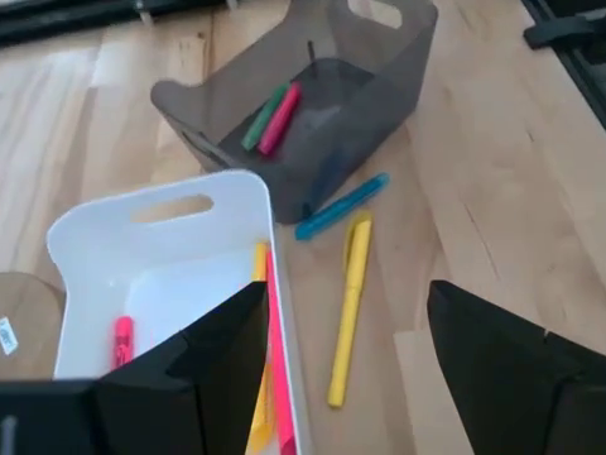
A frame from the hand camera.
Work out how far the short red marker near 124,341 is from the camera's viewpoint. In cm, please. 28.9
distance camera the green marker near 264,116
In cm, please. 37.1
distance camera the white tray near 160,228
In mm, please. 288
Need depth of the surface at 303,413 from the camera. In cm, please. 24.6
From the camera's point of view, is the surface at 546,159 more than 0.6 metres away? No
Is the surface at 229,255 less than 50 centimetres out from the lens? Yes
